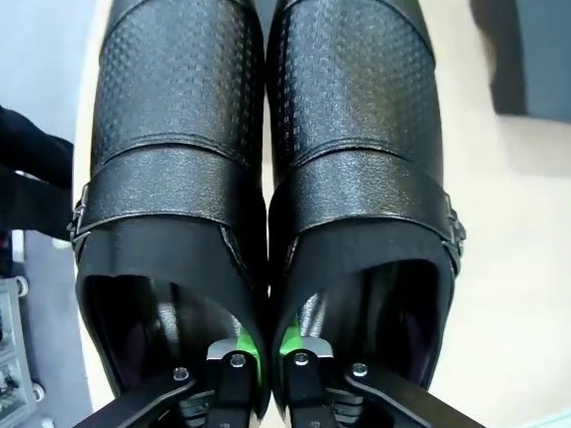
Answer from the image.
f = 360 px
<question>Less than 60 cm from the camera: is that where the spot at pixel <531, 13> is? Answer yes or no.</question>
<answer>yes</answer>
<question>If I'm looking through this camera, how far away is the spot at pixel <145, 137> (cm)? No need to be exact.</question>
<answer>12</answer>
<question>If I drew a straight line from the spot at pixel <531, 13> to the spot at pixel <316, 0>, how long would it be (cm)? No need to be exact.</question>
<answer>31</answer>
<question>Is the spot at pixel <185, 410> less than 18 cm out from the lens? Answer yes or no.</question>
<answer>yes</answer>
